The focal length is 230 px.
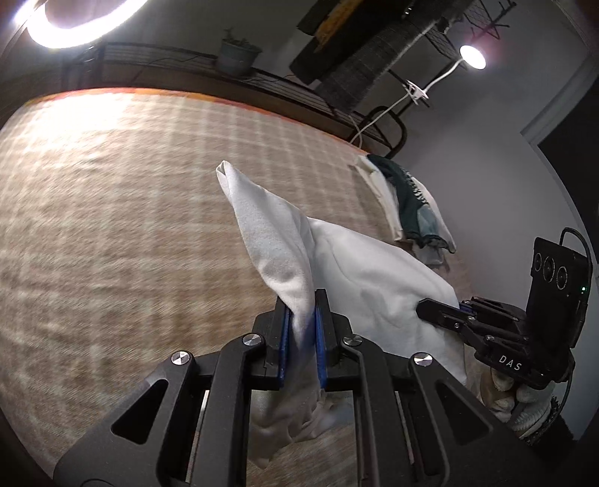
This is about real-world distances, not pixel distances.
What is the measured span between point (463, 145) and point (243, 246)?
144.8 cm

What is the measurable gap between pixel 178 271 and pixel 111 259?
2.56 inches

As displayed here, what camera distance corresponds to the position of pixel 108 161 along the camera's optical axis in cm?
18.9

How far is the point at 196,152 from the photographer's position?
262 mm

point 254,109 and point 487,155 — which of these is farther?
point 487,155

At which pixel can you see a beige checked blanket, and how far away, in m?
(112,224), 0.163 m

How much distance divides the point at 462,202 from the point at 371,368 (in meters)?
1.387

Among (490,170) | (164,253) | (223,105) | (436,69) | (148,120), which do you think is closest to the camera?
(164,253)

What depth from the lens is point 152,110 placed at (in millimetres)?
262

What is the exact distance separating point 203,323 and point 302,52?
3.332ft

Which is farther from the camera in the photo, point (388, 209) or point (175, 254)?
point (388, 209)

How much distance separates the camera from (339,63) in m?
0.591

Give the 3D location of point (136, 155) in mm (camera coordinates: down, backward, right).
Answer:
(-98, -213, -196)

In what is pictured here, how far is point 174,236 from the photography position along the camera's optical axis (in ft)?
0.632

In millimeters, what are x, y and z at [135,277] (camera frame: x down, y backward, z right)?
(33, -155, -137)

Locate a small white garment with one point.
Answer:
(367, 284)

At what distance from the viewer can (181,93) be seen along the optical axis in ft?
1.026

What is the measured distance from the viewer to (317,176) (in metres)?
0.363

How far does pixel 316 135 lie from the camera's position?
44.8 centimetres
